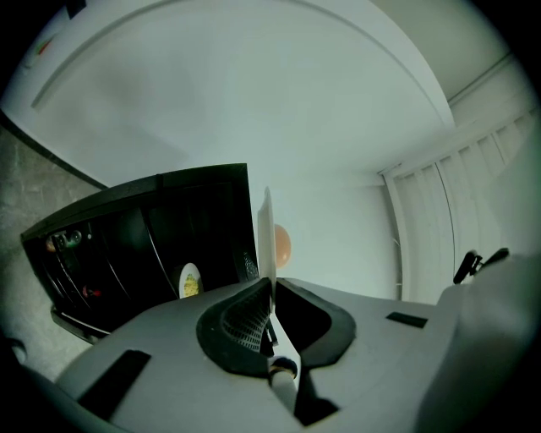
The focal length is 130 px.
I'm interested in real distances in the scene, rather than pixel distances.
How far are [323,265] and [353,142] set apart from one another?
985 mm

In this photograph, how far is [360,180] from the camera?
47.92 inches

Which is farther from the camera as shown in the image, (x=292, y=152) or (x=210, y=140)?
(x=292, y=152)

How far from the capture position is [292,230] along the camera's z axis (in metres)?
1.014

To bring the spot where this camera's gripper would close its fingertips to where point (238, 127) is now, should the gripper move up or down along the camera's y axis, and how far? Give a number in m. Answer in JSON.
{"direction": "up", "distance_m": 0.463}

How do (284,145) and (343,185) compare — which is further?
(343,185)

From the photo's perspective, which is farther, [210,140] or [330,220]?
[330,220]

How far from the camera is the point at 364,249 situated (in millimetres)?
1137

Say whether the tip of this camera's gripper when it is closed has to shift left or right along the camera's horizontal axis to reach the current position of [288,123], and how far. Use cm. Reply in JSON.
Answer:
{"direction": "right", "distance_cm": 7.1}

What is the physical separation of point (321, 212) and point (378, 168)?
0.932 m

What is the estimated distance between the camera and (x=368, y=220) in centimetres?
120.3

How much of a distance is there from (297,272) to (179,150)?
114.4 centimetres

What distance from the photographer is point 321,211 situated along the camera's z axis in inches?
42.89

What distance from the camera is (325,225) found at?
1.075m

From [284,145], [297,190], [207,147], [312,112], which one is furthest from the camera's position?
[297,190]

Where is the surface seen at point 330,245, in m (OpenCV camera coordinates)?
(0.523, 0.270, 1.063)

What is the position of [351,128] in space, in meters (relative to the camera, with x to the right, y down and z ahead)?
(0.459, -0.504, 0.588)

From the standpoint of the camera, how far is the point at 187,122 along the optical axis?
1.310 feet

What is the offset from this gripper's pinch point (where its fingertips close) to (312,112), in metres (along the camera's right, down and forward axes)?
(0.177, -0.529, 0.373)

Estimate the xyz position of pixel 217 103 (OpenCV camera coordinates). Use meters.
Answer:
(-0.208, -0.427, 0.371)

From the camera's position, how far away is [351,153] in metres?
0.846

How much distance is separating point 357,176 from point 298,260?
1.096 metres

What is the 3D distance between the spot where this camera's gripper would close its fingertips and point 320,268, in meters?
1.074

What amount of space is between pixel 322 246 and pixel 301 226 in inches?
10.50

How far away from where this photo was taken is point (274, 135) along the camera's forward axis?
609 millimetres

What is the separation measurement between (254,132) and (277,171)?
44.1 cm

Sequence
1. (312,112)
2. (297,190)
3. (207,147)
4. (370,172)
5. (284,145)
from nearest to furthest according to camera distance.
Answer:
(312,112), (207,147), (284,145), (297,190), (370,172)
